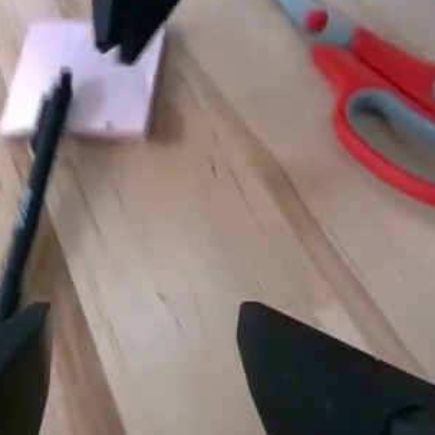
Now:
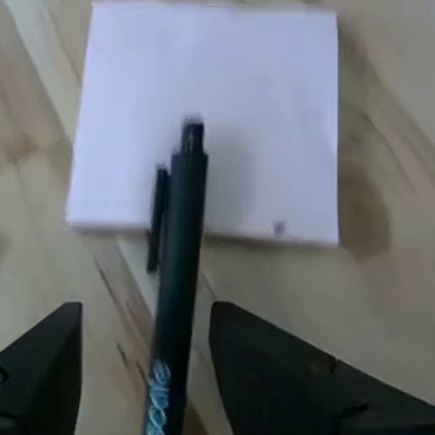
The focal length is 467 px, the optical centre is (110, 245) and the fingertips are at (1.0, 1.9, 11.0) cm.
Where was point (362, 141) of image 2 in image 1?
[176, 88]
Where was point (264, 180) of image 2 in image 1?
[107, 103]
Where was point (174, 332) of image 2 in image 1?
[36, 171]
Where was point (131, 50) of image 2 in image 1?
[47, 45]
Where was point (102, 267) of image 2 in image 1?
[15, 159]
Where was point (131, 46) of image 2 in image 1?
[48, 43]
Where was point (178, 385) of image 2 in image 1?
[37, 200]
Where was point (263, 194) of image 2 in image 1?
[105, 110]
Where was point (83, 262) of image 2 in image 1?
[5, 157]
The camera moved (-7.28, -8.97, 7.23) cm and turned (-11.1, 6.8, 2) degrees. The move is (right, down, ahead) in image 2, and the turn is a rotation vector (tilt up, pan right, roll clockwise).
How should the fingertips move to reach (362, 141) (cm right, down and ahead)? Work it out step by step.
Match in image 1: (176, 88)
Lens distortion: small
Corrected for the turn = (176, 88) rotated by (11.1, -6.8, -2) degrees = (116, -21)
Parallax in x = 116 - 362 = -246 px
Pixels from centre = 116 - 110 = 6 px
Depth = (focal length * move right - pixels from centre * move ahead) / parallax = (467 * (-7.28) - 6 * 7.23) / (-246) = (-3399.76 - 43.38) / (-246) = -3443.14 / (-246) = 14.0 cm
Right of the camera = (x - centre x) * depth / focal length = (362 - 110) * 14.0 / 467 = 7.6 cm
Down from the camera = (y - centre y) * depth / focal length = (141 - 245) * 14.0 / 467 = -3.1 cm
From the fingertips = (right, down, depth) - fingertips = (7.6, -3.1, 14.0) - (1.0, 1.9, 11.0) = (6.6, -5.0, 3.0) cm
Between the fingers? no
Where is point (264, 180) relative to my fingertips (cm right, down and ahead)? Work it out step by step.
Match in image 1: (107, 103)
Lens distortion: small
Corrected for the turn = (107, 103) rotated by (11.1, -6.8, -2) degrees = (41, -4)
Parallax in x = 41 - 264 = -223 px
Pixels from centre = 41 - 110 = -69 px
Depth = (focal length * move right - pixels from centre * move ahead) / parallax = (467 * (-7.28) - (-69) * 7.23) / (-223) = (-3399.76 - (-498.87)) / (-223) = -2900.89 / (-223) = 13.0 cm
Right of the camera = (x - centre x) * depth / focal length = (264 - 110) * 13.0 / 467 = 4.3 cm
Down from the camera = (y - centre y) * depth / focal length = (180 - 245) * 13.0 / 467 = -1.8 cm
From the fingertips = (right, down, depth) - fingertips = (4.3, -1.8, 13.0) - (1.0, 1.9, 11.0) = (3.3, -3.7, 2.0) cm
Between the fingers? no
